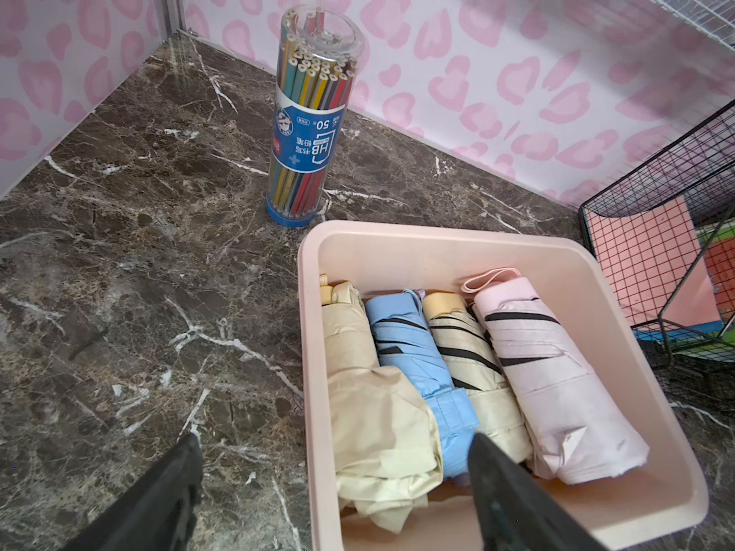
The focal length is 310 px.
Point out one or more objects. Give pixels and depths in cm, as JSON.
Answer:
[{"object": "pink umbrella", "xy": [541, 362], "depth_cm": 27.8}]

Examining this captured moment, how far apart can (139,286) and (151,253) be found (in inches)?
1.48

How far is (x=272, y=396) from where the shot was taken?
30.2 cm

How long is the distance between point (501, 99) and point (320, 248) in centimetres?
45.3

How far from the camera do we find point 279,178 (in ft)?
1.085

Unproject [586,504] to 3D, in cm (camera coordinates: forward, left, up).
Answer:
(24.8, -16.0, -15.9)

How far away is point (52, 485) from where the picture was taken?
0.216 m

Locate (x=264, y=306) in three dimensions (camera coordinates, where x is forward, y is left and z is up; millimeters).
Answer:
(336, 117, -33)

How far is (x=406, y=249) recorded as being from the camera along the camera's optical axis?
0.271 m

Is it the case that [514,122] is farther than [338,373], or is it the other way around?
[514,122]

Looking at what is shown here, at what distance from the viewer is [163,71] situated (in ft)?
1.394

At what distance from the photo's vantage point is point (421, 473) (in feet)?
0.687

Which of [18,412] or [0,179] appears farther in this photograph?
[0,179]

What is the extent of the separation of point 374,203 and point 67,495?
431 millimetres

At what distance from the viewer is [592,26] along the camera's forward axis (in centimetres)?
43.7

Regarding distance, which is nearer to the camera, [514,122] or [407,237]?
[407,237]

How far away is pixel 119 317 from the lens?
0.916 ft

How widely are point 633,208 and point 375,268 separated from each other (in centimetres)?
58.4
